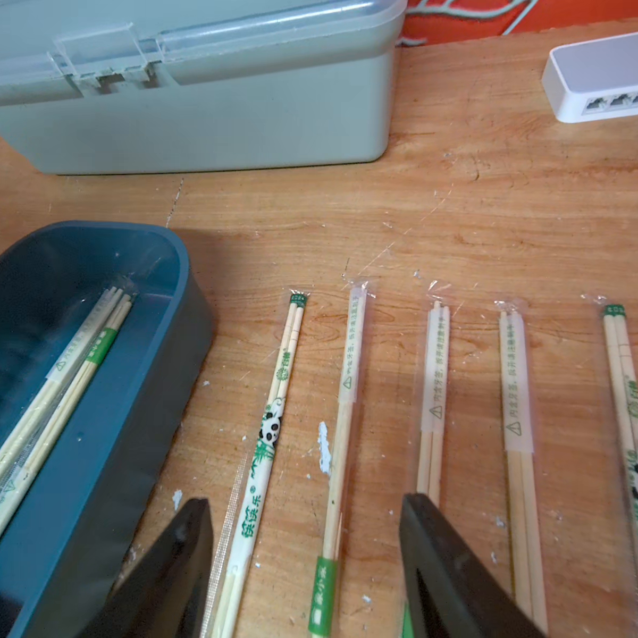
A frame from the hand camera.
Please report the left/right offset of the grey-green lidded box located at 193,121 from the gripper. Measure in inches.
Roughly 3.9 inches to the left for the grey-green lidded box located at 193,121.
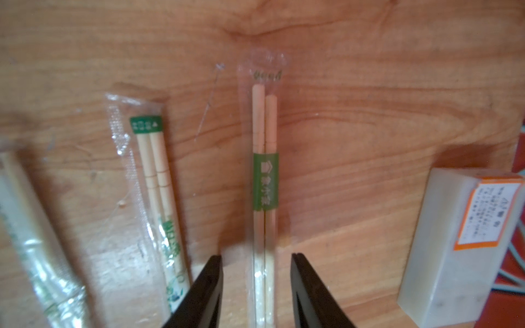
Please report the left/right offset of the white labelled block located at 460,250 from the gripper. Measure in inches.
Roughly 4.7 inches to the right for the white labelled block located at 460,250.
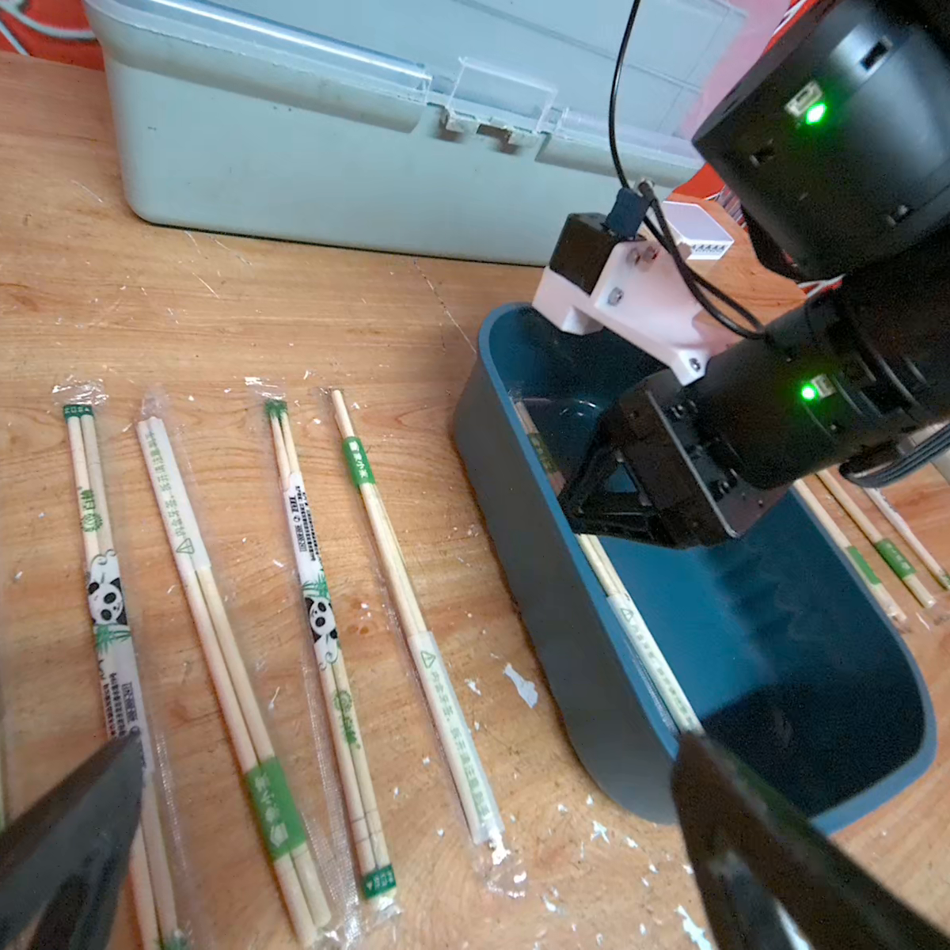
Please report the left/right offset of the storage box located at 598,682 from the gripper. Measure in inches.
Roughly 2.9 inches to the right for the storage box located at 598,682.
